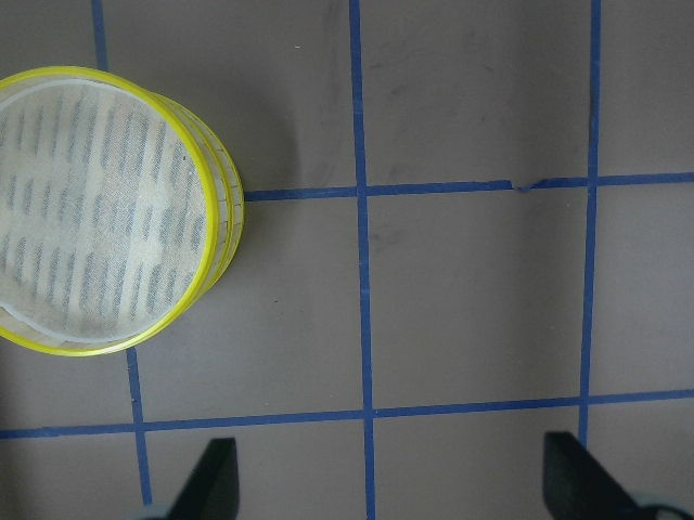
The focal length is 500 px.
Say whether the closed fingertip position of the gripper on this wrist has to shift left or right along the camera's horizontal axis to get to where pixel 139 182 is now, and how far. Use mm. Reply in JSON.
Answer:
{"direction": "left", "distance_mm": 185}

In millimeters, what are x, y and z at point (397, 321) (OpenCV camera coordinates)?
(51, 64, 531)

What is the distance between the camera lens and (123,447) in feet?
1.777

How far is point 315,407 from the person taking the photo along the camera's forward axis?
1.781ft

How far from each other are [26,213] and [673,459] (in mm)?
708

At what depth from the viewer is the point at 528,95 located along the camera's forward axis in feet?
1.639

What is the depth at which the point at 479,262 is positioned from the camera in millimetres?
525

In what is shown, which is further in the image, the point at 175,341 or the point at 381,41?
the point at 175,341

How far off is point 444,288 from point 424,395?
120 millimetres

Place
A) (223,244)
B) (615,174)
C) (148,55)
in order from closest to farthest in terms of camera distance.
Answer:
(223,244) → (148,55) → (615,174)

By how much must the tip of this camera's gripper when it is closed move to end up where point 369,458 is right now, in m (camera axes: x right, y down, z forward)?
(0.010, 0.161, 0.394)

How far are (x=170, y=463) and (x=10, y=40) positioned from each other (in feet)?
1.486

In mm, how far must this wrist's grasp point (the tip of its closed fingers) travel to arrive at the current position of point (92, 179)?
360

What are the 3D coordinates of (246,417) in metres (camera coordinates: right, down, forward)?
(-0.110, 0.169, 0.542)

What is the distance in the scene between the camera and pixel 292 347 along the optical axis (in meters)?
0.531

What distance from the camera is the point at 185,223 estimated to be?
0.420 m

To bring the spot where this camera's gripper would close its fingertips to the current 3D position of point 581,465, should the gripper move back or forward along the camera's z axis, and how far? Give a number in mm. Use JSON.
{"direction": "back", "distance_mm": 36}

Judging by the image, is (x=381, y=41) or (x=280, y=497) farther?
(x=280, y=497)

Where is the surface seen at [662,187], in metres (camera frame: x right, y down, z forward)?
(0.323, -0.075, 0.520)

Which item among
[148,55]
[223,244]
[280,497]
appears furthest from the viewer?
[280,497]

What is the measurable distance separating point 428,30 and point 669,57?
0.244m

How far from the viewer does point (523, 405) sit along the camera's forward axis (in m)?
0.552

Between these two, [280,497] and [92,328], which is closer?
[92,328]

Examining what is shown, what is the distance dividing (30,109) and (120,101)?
0.067 metres

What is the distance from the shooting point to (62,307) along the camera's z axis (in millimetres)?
428

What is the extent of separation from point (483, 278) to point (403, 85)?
213 mm

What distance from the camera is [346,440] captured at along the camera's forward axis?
1.805 feet
